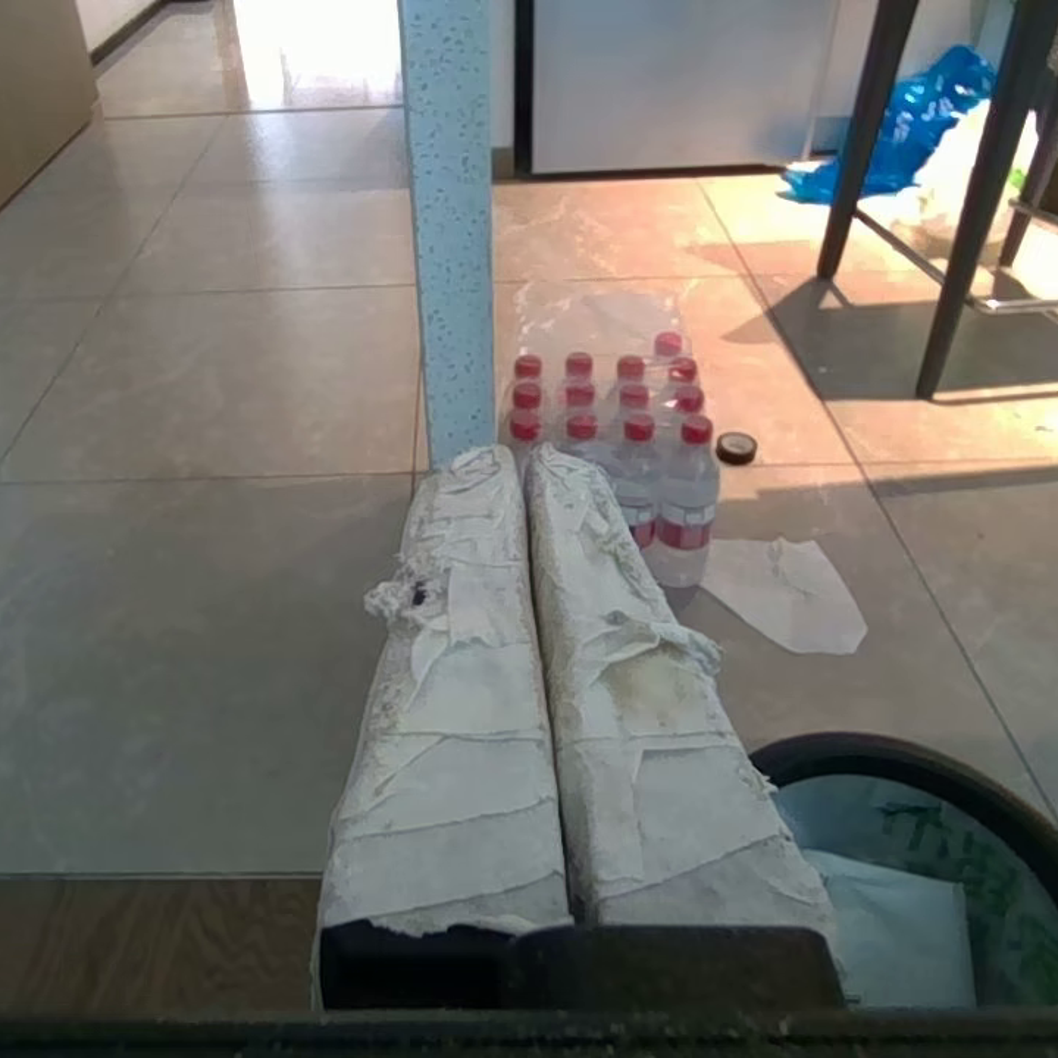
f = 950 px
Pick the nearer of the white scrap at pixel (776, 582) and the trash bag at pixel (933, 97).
white scrap
